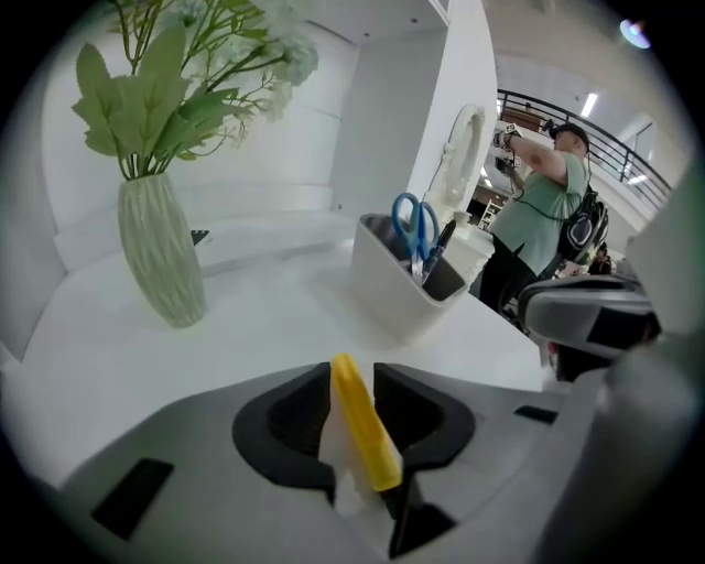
Which is further into the scene, the yellow marker located at x=362, y=426 or the grey pen holder located at x=404, y=290?
Farther: the grey pen holder
dist the yellow marker located at x=362, y=426 to the grey pen holder located at x=404, y=290?
Straight line: 11cm.
Tell me how far into the scene the spot at x=387, y=185 sits, measured from the camera.
32cm.
does the camera sit more than 39cm from the spot at x=300, y=302
No.
Which object lies further away from the lens, the spot at x=301, y=278 or the spot at x=473, y=177?
Looks like the spot at x=473, y=177.
How far from the camera would you say the spot at x=377, y=167 is?
The spot at x=377, y=167 sits about 32cm away.
